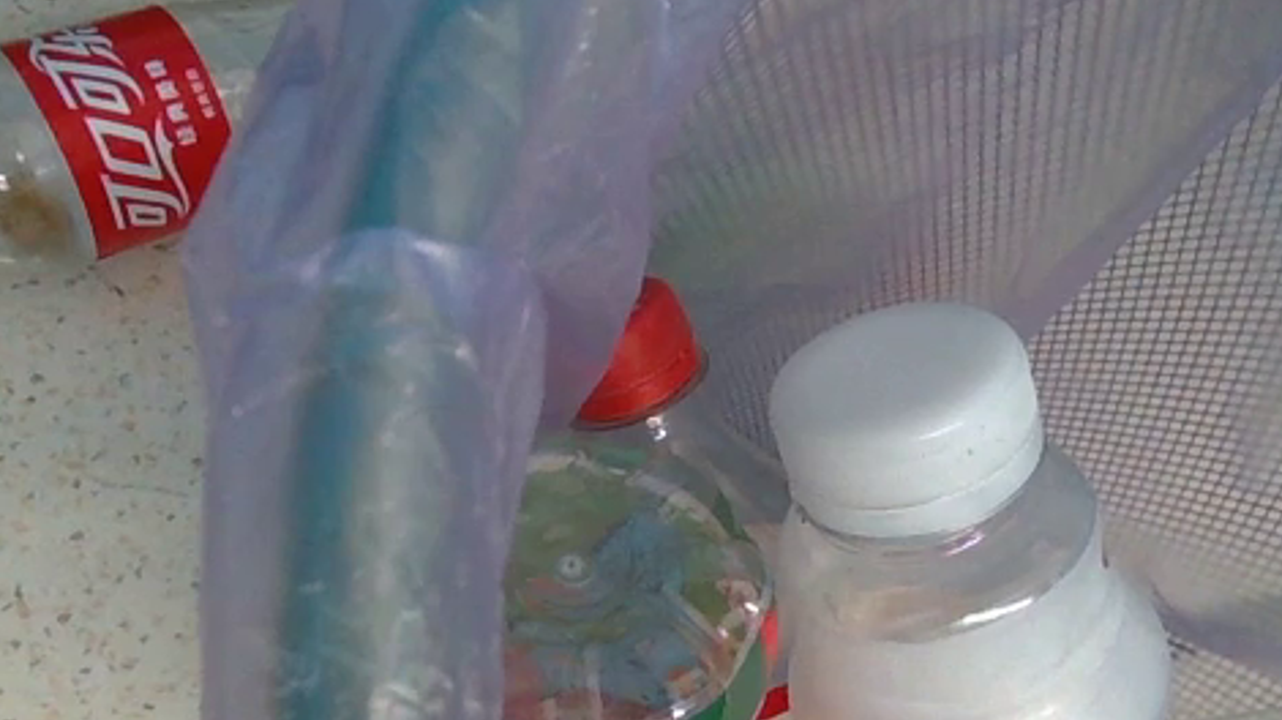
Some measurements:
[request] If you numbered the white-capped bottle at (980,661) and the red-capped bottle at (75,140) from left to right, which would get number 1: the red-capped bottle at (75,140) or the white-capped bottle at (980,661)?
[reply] the red-capped bottle
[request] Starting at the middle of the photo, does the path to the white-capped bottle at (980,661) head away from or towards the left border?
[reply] away from
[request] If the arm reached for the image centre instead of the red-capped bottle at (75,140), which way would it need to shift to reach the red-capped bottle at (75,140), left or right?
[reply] left
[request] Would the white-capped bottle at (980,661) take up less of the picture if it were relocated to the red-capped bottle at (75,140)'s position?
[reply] yes
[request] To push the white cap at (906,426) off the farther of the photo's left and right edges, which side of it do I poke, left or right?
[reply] right
